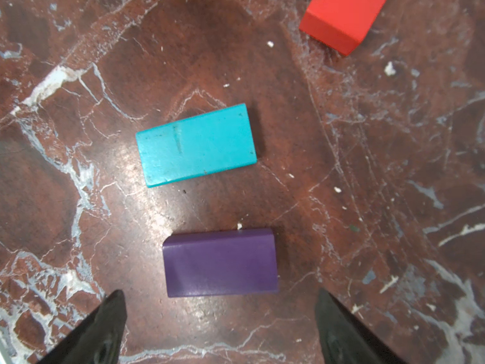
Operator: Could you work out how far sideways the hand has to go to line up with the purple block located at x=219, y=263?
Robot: Something like 0.1 cm left.
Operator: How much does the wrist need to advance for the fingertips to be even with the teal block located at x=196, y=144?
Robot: The teal block located at x=196, y=144: 4.5 cm.
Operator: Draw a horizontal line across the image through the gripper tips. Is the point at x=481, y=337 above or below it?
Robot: In the image, the point at x=481, y=337 is below the gripper tips.
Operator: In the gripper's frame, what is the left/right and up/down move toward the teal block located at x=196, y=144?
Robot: Needs 1.3 cm left and 5.1 cm up to point at the teal block located at x=196, y=144.
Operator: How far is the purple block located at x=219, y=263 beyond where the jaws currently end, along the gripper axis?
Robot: Looks like 2.1 cm.
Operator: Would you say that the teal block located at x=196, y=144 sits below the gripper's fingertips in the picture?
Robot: No.
